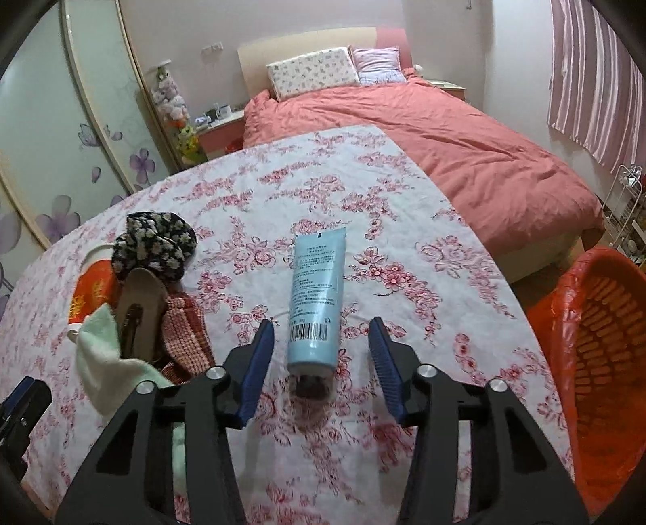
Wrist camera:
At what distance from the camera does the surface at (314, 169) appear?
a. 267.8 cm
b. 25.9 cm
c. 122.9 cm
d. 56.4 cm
b. 25.9 cm
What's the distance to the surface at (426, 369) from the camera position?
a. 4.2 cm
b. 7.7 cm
b. 7.7 cm
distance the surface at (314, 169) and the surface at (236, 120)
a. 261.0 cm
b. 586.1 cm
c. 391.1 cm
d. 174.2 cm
d. 174.2 cm
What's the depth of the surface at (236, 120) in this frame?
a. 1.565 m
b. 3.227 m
a. 1.565 m
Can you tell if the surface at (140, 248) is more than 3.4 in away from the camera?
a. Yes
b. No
a. Yes
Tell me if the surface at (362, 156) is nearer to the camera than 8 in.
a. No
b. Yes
a. No
